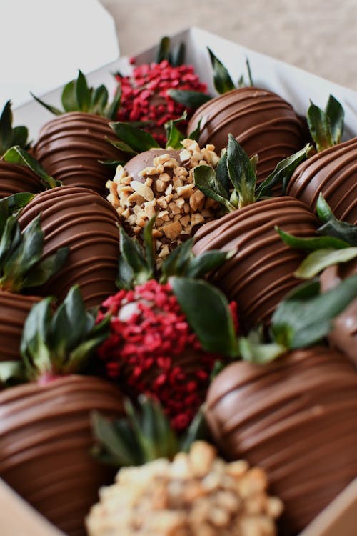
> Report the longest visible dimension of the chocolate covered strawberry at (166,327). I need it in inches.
I'd say 2 in.
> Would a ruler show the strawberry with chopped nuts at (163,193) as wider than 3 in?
No.
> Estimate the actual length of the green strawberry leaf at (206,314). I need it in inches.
I'd guess 1 in.
